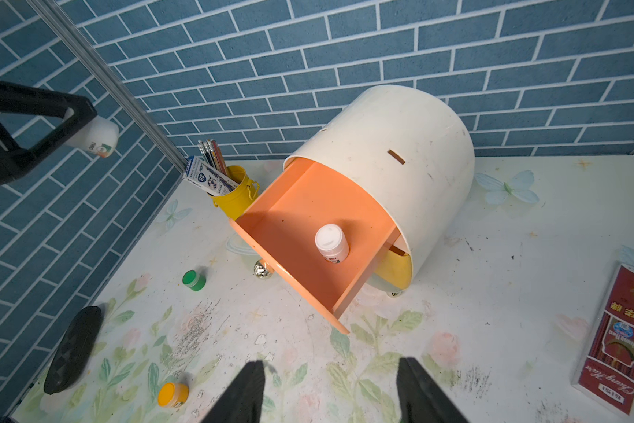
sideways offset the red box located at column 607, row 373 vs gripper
Right by 14.0 inches.
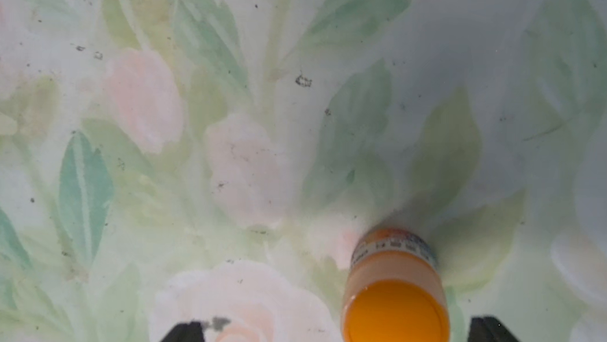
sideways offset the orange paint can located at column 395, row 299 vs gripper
Right by 0.8 inches.
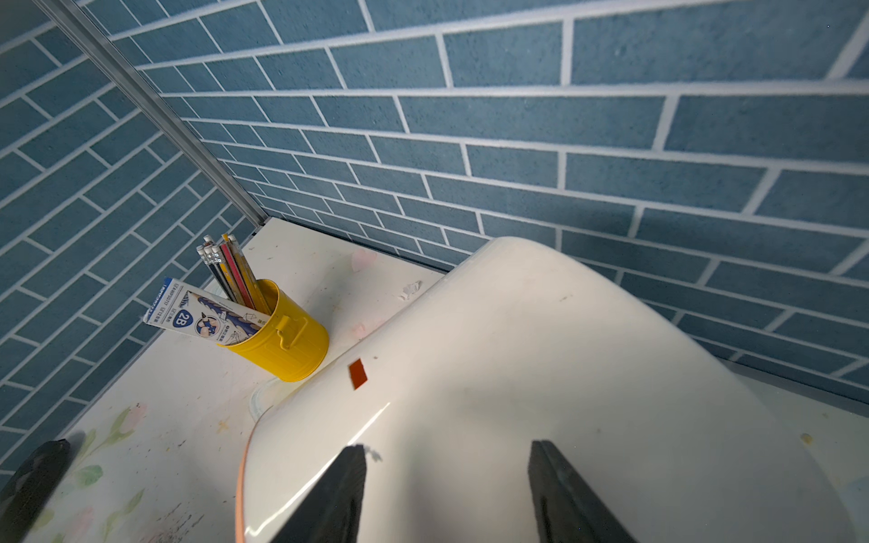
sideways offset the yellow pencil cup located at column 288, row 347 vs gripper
Left by 7.8 inches.
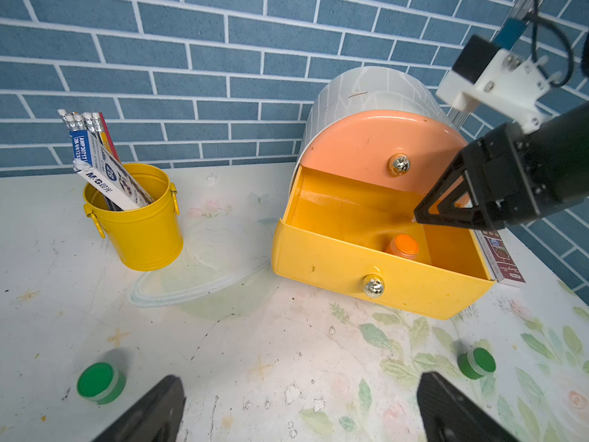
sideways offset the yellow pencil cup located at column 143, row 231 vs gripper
Left by 8.1 inches.
